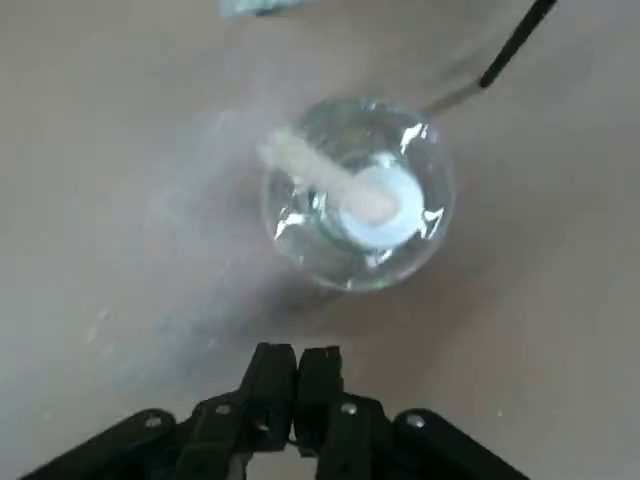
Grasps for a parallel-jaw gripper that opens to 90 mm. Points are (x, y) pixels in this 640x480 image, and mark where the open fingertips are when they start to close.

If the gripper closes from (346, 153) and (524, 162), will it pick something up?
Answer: No

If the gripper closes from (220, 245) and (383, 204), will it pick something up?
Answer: No

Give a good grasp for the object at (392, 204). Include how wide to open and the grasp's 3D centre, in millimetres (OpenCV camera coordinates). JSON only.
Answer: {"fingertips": [[301, 237], [406, 143]], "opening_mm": 68, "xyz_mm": [14, -26, 188]}

